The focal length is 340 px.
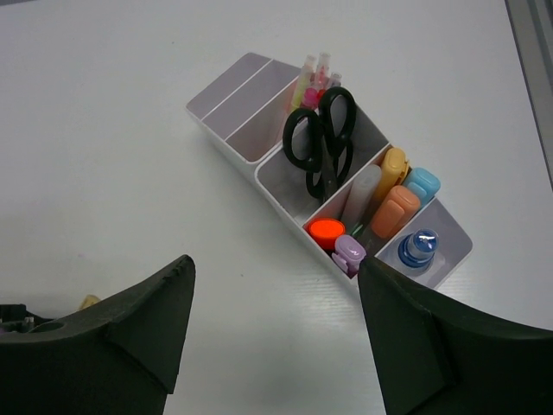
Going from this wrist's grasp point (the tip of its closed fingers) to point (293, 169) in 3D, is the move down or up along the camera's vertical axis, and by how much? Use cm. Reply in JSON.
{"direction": "up", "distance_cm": 5.4}

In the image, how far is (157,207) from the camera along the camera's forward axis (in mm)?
396

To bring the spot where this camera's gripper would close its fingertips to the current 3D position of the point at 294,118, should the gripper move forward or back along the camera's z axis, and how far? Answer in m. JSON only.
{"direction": "forward", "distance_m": 0.073}

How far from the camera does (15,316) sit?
26.5cm

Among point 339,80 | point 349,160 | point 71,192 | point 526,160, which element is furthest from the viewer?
point 71,192

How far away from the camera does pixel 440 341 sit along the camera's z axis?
2.93 inches

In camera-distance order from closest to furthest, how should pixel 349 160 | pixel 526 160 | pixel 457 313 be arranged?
pixel 457 313, pixel 349 160, pixel 526 160

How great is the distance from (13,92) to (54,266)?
0.29m

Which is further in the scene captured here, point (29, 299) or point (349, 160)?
point (29, 299)

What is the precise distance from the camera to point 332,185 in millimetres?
291

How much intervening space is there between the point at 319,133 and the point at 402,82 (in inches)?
8.29

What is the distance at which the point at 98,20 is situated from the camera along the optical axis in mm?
515

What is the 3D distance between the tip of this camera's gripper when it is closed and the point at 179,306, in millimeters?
45

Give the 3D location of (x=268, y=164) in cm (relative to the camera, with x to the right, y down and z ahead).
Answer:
(-0.9, -3.2, 24.2)

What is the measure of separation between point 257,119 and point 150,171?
0.19m

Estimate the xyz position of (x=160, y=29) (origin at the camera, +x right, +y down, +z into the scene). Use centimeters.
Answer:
(-17.4, -26.0, 48.6)

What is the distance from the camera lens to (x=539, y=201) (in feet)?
1.07

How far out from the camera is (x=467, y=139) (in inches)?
14.03

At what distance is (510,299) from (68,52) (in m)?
0.65

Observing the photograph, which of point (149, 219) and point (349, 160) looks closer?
point (349, 160)

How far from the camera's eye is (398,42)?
408 millimetres

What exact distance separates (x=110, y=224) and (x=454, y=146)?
397 millimetres

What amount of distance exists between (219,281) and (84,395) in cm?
29.6

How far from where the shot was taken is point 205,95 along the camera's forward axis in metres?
0.35

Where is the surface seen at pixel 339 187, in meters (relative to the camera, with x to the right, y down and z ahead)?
(0.053, -0.021, 0.309)

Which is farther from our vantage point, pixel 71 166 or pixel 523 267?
pixel 71 166

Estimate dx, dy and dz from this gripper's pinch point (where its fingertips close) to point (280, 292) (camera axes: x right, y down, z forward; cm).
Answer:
(0.2, 6.0, 19.3)
